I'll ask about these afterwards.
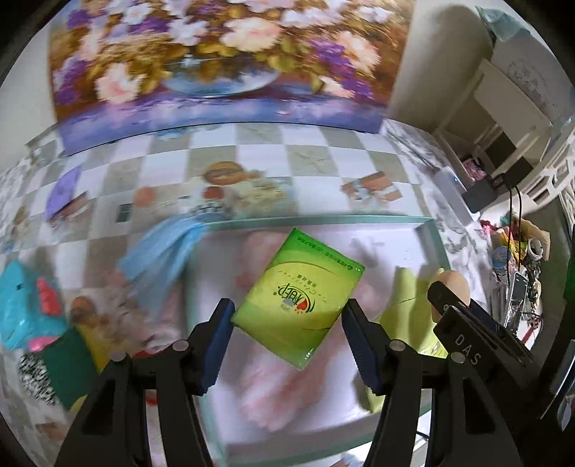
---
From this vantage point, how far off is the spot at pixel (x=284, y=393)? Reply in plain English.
The camera is 0.142 meters from the spot at pixel (x=284, y=393).

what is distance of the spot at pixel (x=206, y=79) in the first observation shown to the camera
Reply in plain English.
0.227 meters.

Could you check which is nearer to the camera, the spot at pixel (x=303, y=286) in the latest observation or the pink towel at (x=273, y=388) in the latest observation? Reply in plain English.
Should be the spot at pixel (x=303, y=286) in the latest observation.

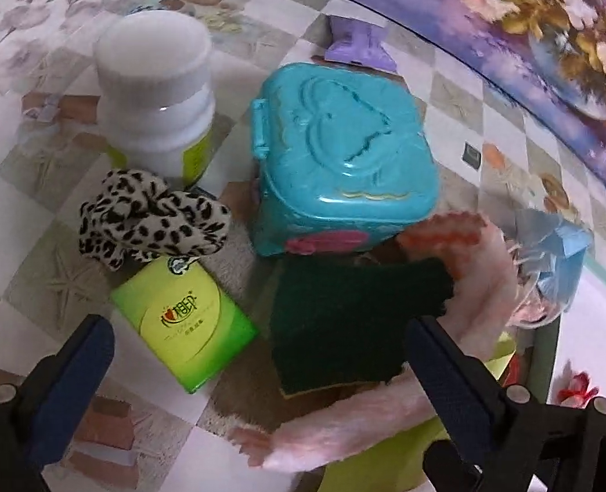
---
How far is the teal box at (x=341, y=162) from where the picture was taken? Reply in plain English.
It's 0.137 meters away.

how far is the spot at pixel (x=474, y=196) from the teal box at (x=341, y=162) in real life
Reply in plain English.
Just about 0.190 meters.

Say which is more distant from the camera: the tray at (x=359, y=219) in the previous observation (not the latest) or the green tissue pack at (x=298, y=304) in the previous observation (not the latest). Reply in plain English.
The tray, it's more distant.

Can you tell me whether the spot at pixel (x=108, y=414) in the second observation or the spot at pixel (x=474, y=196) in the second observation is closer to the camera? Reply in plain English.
The spot at pixel (x=108, y=414) in the second observation is closer.

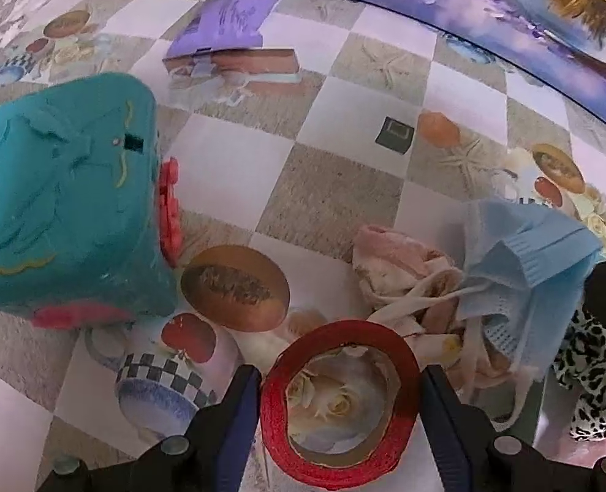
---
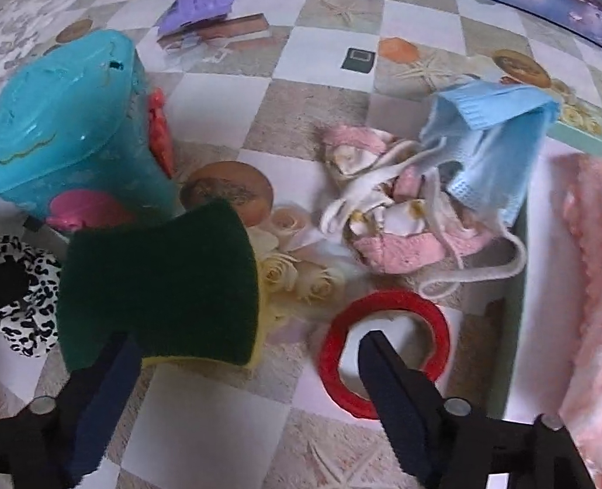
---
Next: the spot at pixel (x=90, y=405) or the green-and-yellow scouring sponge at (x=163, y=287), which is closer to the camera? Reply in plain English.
The spot at pixel (x=90, y=405).

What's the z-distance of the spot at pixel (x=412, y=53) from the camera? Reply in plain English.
Estimated at 0.222 meters.

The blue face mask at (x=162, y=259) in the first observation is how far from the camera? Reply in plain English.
Approximately 0.148 meters.

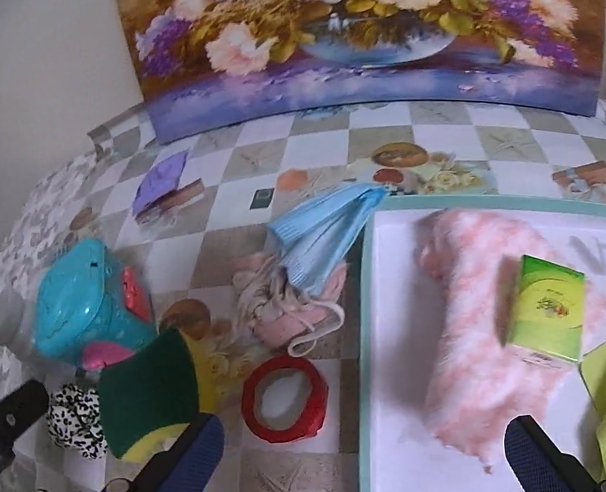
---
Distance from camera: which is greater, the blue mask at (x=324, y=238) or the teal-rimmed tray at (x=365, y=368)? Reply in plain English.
I'd go with the blue mask.

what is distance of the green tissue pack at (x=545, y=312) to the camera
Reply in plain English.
It's about 0.154 meters away.

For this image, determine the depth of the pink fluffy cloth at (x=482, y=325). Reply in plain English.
The depth is 0.162 meters.

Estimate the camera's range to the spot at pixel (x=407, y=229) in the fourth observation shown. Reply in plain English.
Close to 0.146 meters.

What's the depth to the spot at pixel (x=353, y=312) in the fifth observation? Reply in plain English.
The camera is 0.226 meters from the spot at pixel (x=353, y=312) in the fifth observation.

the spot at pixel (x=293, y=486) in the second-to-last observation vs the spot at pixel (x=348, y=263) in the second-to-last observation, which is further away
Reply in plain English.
The spot at pixel (x=348, y=263) in the second-to-last observation is further.

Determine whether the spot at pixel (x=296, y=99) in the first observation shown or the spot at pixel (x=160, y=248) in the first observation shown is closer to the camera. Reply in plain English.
The spot at pixel (x=160, y=248) in the first observation shown sits closer.

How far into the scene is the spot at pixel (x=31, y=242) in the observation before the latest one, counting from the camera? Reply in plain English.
It's 0.185 meters away.

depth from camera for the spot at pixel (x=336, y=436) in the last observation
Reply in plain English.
The spot at pixel (x=336, y=436) in the last observation sits about 0.181 meters away.

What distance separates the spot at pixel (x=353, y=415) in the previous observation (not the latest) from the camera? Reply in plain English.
I'd say 0.134 meters.

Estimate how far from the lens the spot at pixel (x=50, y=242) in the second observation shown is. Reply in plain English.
Its depth is about 0.171 meters.

